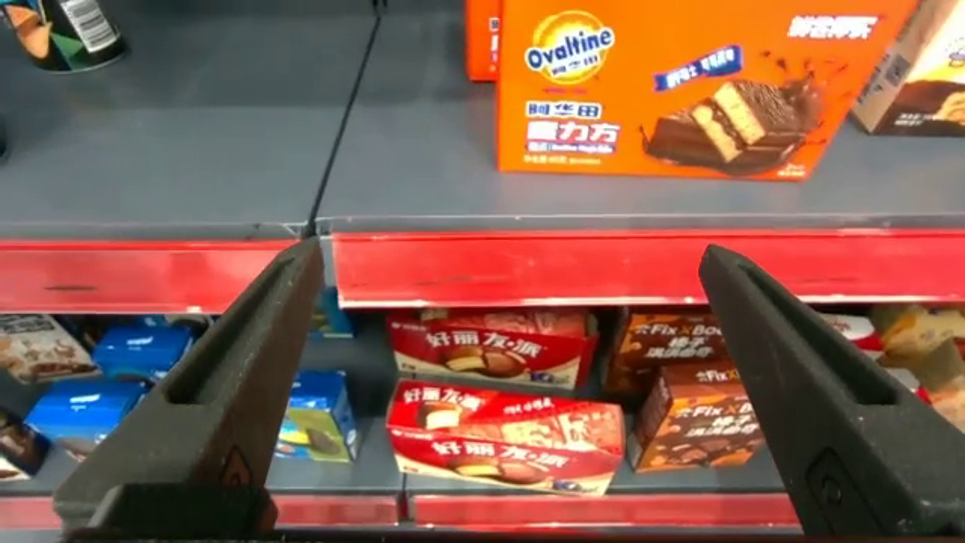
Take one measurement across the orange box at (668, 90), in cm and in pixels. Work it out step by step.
Real size ≈ 16.8 cm
Edge pixels: (498, 90), (858, 90)
Size in pixels = 858 − 498 = 360 px
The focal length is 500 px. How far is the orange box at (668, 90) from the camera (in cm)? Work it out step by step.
Distance from the camera = focal length × real size ÷ size in pixels = 500 × 16.8 ÷ 360 = 23.3 cm
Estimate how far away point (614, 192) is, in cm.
26.3
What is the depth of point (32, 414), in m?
0.48
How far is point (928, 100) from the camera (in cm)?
28.0
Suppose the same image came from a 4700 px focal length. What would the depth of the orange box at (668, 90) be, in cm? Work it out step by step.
Distance from the camera = focal length × real size ÷ size in pixels = 4700 × 16.8 ÷ 360 = 219.3 cm
